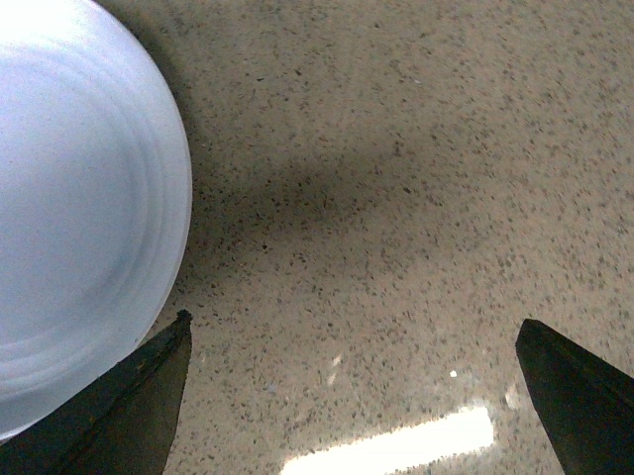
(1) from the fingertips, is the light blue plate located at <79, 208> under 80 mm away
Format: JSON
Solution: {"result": false}
